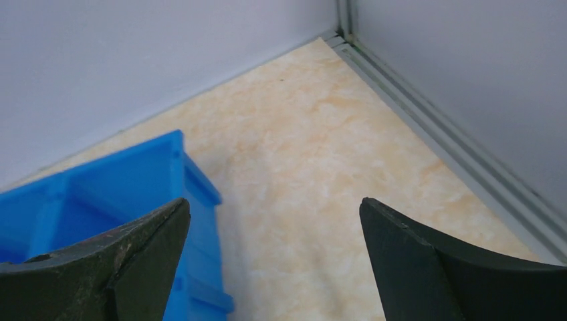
The separation between the fingertips and the blue bin @ (77, 203) measures 30 centimeters.
